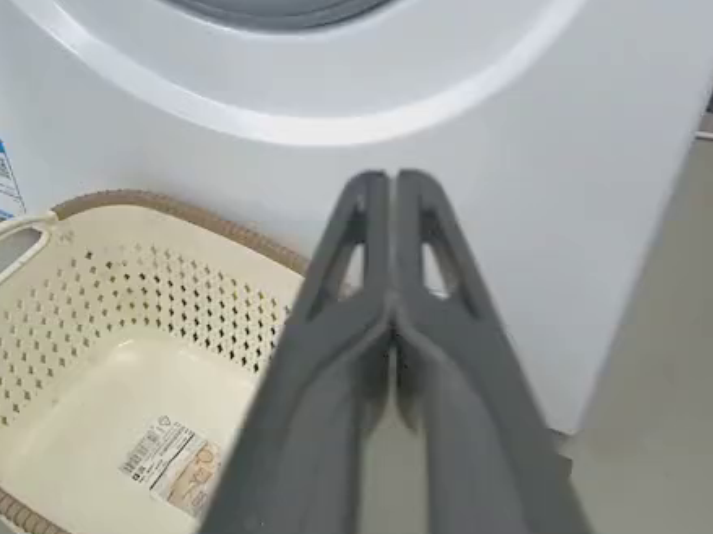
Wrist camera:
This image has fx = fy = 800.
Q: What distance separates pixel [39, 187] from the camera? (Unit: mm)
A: It's about 716mm away.
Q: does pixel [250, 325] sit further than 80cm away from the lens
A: No
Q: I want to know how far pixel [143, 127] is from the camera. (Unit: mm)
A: Its depth is about 601mm.
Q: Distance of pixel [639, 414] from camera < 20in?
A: No
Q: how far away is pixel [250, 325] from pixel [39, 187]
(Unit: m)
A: Best guess: 0.237m.
